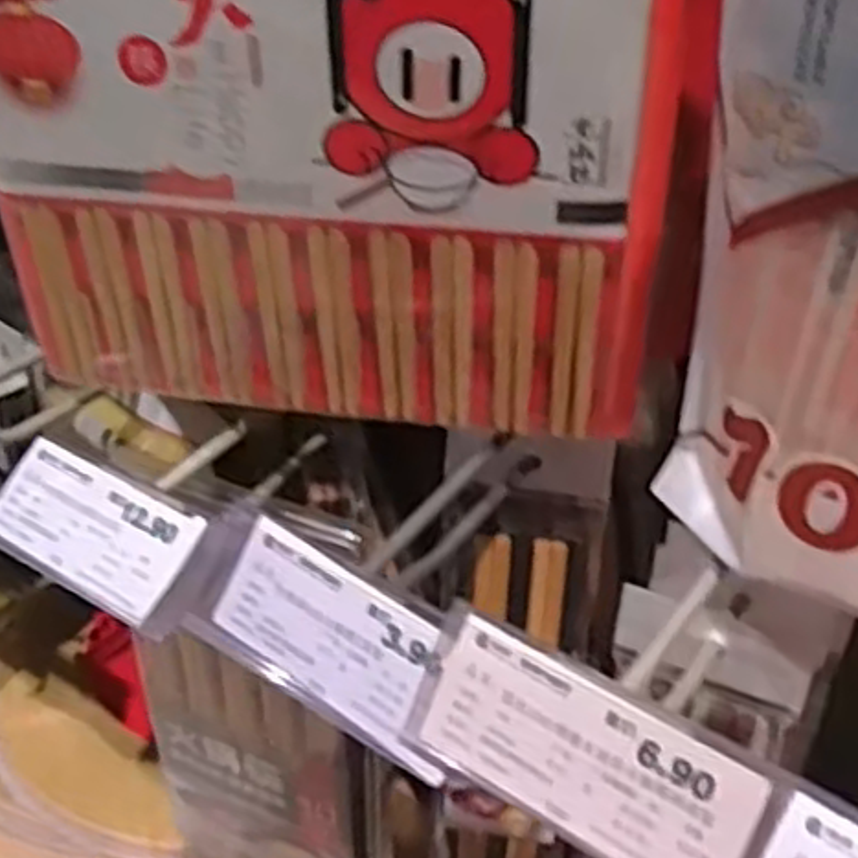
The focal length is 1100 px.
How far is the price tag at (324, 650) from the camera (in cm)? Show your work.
Edge pixels: (207, 617), (447, 776)
True span: about 9.0 cm
Apparent span = sqrt((447 - 207)^2 + (776 - 617)^2) = 288 px
Distance from the camera = focal length * true span / apparent span = 1100 * 9.0 / 288 = 34.4 cm
